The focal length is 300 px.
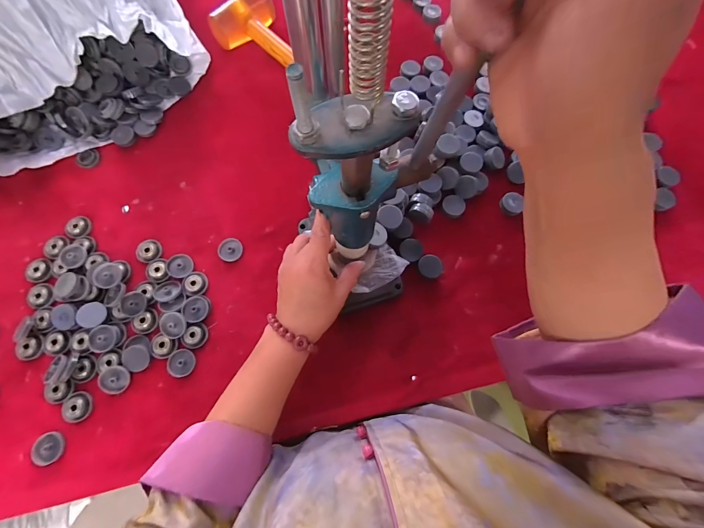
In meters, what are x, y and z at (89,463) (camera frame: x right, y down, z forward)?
(-0.320, 0.244, 0.362)

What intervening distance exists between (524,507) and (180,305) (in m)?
0.42

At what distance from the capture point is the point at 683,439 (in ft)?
0.59

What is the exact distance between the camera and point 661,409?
198 millimetres

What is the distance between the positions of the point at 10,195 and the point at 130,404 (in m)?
0.38

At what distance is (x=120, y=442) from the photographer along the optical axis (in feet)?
1.21

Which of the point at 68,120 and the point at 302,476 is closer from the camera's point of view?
the point at 302,476

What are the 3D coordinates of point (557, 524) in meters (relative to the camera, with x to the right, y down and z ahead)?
(0.139, 0.176, 0.201)

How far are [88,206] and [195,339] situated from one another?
0.28 meters

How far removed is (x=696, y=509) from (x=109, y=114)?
75.3 centimetres

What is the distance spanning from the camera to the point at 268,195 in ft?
1.49

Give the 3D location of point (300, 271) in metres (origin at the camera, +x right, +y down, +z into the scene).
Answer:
(-0.052, 0.008, 0.299)

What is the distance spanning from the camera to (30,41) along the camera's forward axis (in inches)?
16.93

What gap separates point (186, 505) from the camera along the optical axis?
0.25 m

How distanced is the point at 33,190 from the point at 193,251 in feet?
0.90

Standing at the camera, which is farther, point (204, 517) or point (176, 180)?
point (176, 180)

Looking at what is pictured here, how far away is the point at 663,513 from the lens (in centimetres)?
17.3

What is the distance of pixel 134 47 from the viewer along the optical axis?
1.581 feet

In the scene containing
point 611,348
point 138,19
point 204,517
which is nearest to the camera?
point 611,348

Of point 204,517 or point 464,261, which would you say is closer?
point 204,517

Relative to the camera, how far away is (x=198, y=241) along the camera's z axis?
431 mm

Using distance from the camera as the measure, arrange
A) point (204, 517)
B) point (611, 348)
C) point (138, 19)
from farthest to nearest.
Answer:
1. point (138, 19)
2. point (204, 517)
3. point (611, 348)

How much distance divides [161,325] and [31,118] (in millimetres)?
396
